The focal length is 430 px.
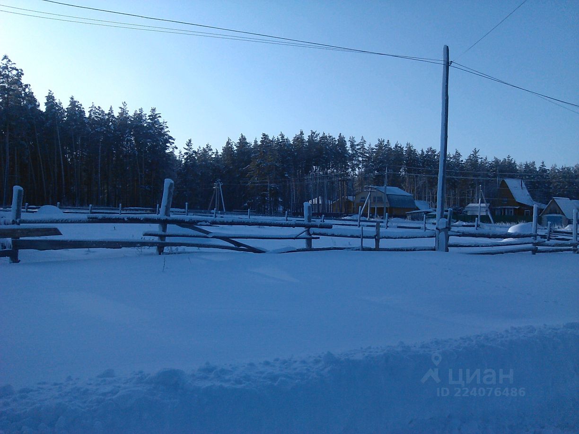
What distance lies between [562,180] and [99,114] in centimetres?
7918

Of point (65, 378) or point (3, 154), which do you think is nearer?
point (65, 378)

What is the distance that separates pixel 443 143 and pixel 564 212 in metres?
57.0

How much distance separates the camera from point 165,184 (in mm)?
8633

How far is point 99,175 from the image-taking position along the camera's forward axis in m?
57.8

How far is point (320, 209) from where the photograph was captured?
7875 centimetres

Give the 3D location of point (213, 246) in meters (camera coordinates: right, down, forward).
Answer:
(-1.59, 0.62, 9.03)

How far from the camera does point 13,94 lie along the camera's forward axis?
4775 centimetres

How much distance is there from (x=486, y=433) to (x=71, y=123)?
66.1m

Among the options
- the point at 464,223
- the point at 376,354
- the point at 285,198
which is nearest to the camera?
the point at 376,354

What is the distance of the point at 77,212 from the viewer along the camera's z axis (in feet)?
98.5

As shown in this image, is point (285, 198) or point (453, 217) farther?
point (285, 198)

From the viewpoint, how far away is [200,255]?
28.6 ft

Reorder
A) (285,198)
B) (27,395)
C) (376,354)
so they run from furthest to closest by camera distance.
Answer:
(285,198) → (376,354) → (27,395)

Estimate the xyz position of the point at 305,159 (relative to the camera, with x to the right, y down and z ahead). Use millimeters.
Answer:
(3004, -10666, 79312)

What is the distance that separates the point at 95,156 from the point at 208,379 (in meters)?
64.0

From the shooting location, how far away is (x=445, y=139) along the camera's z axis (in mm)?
12539

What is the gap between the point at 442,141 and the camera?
12648 millimetres

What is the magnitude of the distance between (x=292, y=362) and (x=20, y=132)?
2163 inches

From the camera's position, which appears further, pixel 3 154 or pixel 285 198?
pixel 285 198

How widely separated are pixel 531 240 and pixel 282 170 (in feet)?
200

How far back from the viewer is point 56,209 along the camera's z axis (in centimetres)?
2392

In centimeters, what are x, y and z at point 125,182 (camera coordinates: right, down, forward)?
(-2432, -516, 6394)
